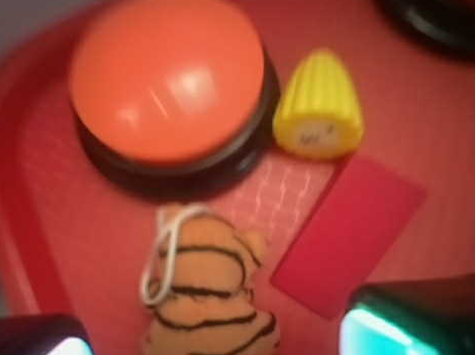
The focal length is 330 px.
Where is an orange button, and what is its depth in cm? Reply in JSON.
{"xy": [169, 77], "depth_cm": 11.1}
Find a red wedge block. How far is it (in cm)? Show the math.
Location: (352, 234)
Opposite edges: (302, 304), (389, 170)
Span in pixels = sqrt((389 - 302)^2 + (304 - 170)^2) = 160 px
Physical span ≈ 5.9 cm
Distance from the camera = focal length * physical span / span in pixels = 330 * 5.9 / 160 = 12.2 cm
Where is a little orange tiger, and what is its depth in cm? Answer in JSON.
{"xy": [210, 307], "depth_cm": 10.6}
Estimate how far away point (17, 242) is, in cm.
12.8
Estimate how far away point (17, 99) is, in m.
0.144
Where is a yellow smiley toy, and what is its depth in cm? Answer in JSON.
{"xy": [318, 105], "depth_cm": 11.4}
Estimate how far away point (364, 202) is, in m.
0.120
